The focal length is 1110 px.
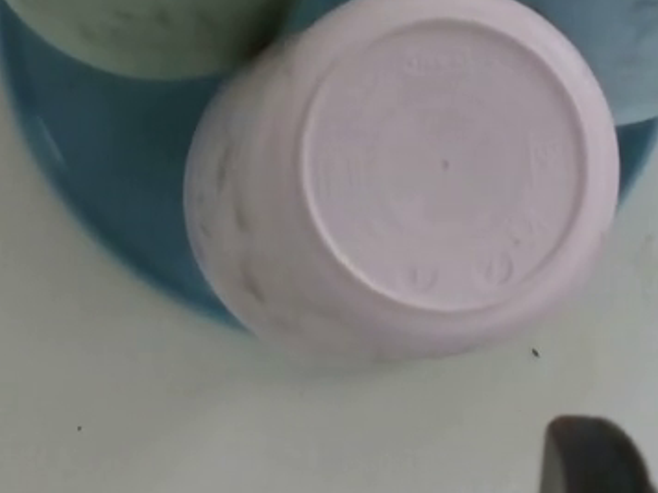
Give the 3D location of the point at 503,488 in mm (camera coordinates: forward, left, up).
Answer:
(334, -52, -72)

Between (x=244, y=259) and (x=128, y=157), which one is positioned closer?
(x=244, y=259)

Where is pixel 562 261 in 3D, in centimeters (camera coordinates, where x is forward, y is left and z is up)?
(19.3, -4.0, -0.3)

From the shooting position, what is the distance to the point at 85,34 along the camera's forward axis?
9.35 inches

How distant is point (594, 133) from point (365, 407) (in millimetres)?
155

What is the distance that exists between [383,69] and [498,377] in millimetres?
167

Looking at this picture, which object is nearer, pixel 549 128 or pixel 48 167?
pixel 549 128

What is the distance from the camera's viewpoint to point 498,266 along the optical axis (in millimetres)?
190

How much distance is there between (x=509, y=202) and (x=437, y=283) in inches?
0.75

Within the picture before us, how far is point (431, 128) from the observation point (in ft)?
0.627

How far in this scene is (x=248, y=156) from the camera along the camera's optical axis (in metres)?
0.197

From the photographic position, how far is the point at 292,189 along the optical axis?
18.8 centimetres

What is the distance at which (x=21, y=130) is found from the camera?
0.318 m

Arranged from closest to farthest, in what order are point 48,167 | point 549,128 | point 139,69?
point 549,128 → point 139,69 → point 48,167

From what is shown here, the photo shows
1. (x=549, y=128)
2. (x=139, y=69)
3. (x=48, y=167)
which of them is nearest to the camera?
(x=549, y=128)

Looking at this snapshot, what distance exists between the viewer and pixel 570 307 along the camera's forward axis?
340 mm

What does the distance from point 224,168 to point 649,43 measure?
0.097 m

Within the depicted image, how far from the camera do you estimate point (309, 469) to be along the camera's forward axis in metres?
0.327

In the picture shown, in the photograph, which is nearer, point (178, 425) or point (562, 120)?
point (562, 120)

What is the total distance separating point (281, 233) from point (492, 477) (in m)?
0.168

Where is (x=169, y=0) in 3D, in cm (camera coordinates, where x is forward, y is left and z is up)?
(22.2, 3.2, 4.9)

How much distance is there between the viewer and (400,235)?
188 millimetres
